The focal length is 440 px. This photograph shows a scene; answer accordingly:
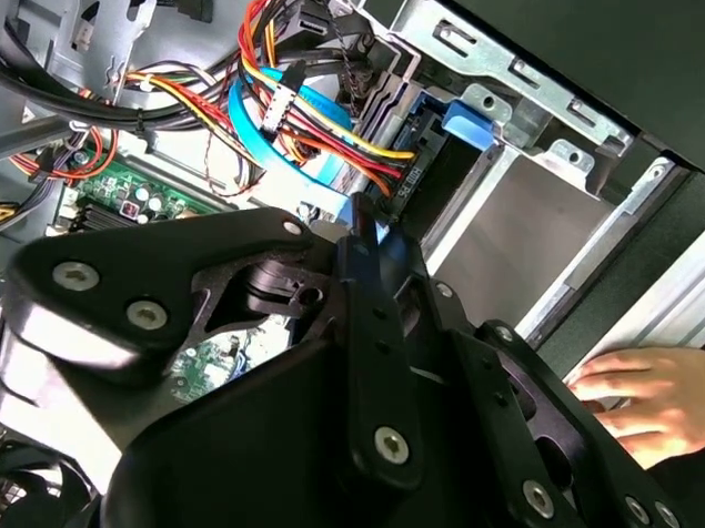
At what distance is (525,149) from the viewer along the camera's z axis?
0.151m

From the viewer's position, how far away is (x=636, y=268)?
0.150 m

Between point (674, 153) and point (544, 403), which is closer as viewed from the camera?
point (544, 403)

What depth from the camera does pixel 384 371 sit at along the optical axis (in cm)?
7.9

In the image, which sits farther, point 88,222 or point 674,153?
point 88,222

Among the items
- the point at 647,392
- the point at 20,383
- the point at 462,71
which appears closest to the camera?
the point at 20,383

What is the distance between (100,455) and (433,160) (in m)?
0.125

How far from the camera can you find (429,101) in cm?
15.2

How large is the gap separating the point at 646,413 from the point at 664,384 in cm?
2.9

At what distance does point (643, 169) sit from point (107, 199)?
0.993 ft

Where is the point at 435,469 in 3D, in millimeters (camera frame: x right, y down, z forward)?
(14, 35, 74)

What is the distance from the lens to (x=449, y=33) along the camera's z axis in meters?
0.121

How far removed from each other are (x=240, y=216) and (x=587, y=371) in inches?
15.03

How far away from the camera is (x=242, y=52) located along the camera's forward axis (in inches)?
5.43

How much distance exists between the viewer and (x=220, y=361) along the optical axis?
0.359 m

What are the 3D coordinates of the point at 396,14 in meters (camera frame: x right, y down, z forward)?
(0.012, -0.068, 0.119)

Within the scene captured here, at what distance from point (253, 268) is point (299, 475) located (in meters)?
0.053

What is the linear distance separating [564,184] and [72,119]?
0.243 meters

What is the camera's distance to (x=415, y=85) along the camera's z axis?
0.528 feet

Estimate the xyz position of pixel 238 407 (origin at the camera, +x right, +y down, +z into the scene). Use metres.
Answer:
(-0.018, 0.023, 0.069)

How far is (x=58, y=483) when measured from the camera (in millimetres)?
321

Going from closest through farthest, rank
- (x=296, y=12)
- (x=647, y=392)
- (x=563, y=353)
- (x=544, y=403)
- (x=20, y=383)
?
(x=20, y=383) < (x=544, y=403) < (x=563, y=353) < (x=296, y=12) < (x=647, y=392)

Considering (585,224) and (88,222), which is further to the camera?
(88,222)
